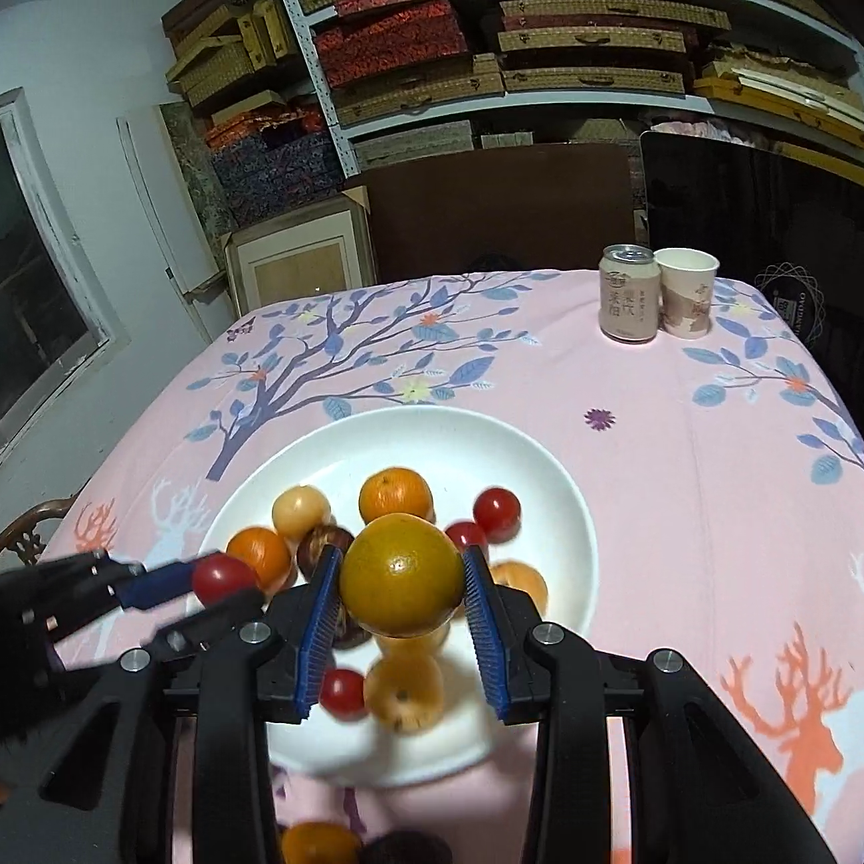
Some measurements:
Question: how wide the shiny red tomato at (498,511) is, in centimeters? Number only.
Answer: 2.7

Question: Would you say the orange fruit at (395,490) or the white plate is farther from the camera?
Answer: white plate

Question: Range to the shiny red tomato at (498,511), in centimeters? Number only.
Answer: 23.3

